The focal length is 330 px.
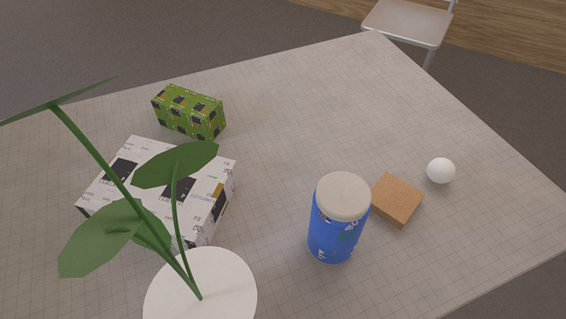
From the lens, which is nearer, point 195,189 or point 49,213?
point 195,189

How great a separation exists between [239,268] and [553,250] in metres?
0.516

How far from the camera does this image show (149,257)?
0.531 meters

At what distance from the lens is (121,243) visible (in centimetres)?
21.2

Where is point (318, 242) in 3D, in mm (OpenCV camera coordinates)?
(52, 123, 483)

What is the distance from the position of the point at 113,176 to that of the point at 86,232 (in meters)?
0.037

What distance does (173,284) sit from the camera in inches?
15.29

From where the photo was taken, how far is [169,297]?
37.9 centimetres

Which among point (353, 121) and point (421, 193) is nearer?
point (421, 193)

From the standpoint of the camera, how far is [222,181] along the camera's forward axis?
550 mm

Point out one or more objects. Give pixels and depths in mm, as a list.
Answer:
- ball [441, 170]: 589 mm
- jar [338, 216]: 409 mm
- box [189, 112]: 639 mm

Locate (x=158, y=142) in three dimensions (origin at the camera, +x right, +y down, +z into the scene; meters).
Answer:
(-0.231, -0.031, 0.606)

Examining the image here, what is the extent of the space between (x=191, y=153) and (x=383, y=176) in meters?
0.413

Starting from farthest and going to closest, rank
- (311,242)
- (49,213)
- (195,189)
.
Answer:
(49,213) > (195,189) > (311,242)

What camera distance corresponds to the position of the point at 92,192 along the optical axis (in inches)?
21.15

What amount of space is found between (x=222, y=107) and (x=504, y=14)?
2.428 m

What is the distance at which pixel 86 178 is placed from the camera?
2.065 ft

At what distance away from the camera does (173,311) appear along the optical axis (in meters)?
0.370
